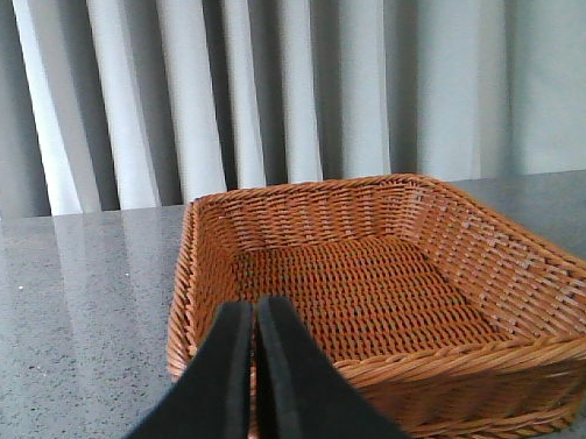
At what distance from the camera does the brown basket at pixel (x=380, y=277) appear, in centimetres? 48 centimetres
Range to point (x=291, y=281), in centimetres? 48 centimetres
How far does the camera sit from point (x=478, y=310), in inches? 16 inches
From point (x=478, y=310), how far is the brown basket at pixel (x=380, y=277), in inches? 3 inches
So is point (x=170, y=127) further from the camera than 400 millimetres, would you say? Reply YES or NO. YES
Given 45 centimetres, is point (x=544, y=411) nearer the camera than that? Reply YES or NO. YES
